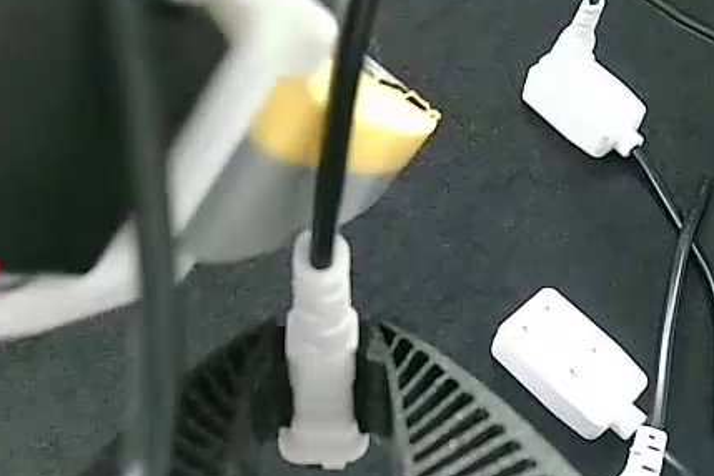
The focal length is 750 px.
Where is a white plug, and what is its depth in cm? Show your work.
Position in the image: (320, 386)
Edges: (285, 348), (357, 352)
Span in the image = √((357 - 285)² + (352 - 348)²) = 72 px
Actual span ≈ 1.2 cm
Distance = focal length · actual span / span in the image = 750 · 1.2 / 72 = 12.5 cm
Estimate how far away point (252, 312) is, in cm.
29.3
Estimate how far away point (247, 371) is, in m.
0.116
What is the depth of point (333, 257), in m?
0.116
